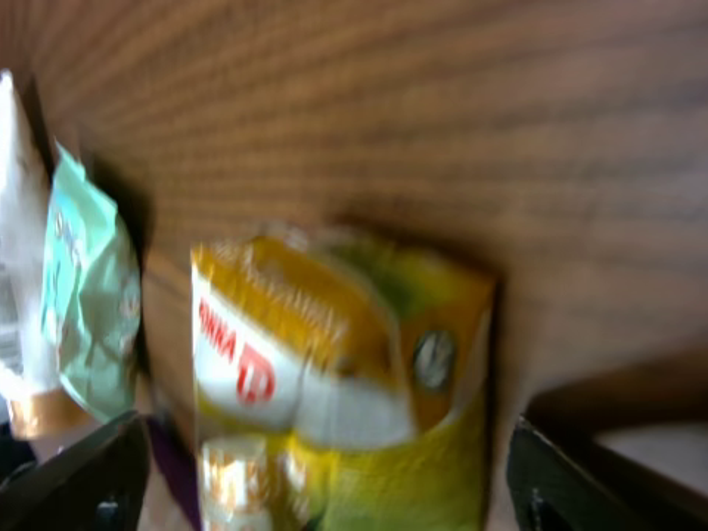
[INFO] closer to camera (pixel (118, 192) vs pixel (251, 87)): pixel (251, 87)
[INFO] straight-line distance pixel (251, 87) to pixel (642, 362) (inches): 4.4
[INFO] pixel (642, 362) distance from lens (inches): 3.2
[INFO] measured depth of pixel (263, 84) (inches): 5.0
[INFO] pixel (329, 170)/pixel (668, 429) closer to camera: pixel (668, 429)
